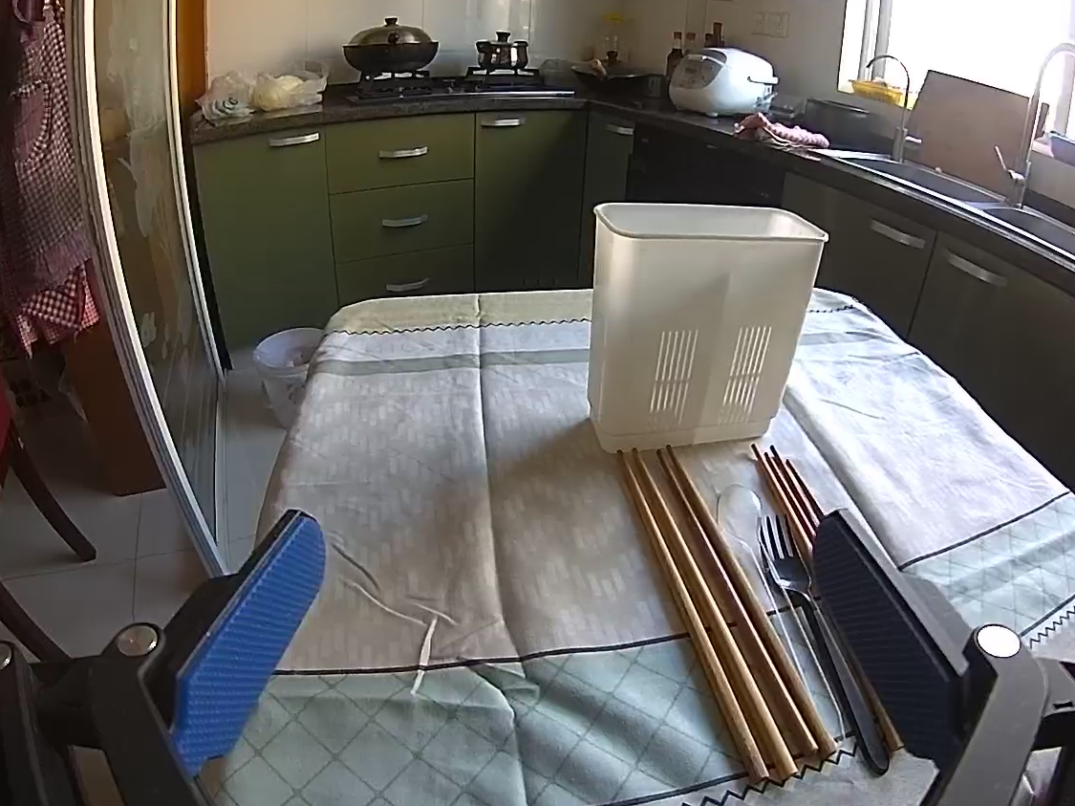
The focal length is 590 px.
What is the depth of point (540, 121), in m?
1.801
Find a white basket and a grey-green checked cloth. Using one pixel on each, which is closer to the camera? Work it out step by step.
White basket: pixel (701, 294), depth ~ 34.1 cm
Grey-green checked cloth: pixel (483, 761), depth ~ 20.7 cm
Compare the depths: 20.7 < 34.1
Closer to the camera: grey-green checked cloth
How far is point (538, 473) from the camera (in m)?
0.377
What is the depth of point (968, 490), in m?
0.364
